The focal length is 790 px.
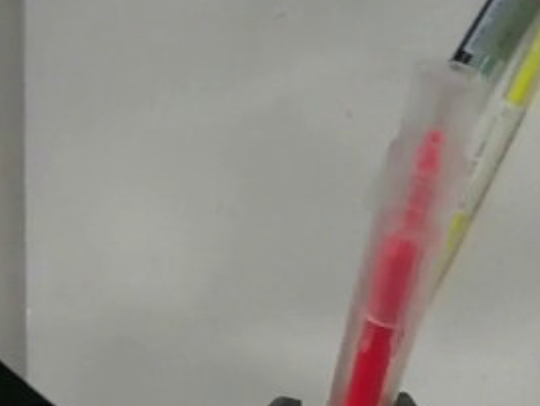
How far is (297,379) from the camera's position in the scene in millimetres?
403

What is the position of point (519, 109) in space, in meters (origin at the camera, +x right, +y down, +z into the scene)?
(0.095, -0.035, 0.295)

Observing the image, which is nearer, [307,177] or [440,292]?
[440,292]

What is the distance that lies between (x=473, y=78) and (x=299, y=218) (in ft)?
0.45

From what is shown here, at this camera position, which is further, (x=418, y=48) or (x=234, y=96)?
(x=234, y=96)

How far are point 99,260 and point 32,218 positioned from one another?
0.15 m

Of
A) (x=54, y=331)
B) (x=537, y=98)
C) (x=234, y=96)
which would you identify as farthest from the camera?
(x=54, y=331)

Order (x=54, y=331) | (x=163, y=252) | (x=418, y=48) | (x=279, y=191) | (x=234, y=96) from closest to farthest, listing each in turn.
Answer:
1. (x=418, y=48)
2. (x=279, y=191)
3. (x=234, y=96)
4. (x=163, y=252)
5. (x=54, y=331)

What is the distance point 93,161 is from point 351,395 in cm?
53.4

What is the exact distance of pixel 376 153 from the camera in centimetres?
36.3

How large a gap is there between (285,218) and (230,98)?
0.09m

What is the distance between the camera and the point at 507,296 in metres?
0.30

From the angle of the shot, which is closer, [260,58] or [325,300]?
[325,300]

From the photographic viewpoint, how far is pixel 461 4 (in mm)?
326

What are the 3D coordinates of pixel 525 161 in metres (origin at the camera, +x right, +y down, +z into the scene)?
(0.098, -0.016, 0.294)

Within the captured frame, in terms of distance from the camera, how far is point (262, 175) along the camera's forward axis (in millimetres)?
439

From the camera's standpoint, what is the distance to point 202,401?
48.0 cm

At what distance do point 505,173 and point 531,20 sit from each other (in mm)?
57

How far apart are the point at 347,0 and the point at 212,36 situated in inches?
4.88

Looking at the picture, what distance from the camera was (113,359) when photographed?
0.59 m

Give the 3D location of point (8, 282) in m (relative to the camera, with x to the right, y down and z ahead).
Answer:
(-0.246, 0.077, 0.777)

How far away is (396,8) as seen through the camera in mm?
359

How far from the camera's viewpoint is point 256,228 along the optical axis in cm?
44.2
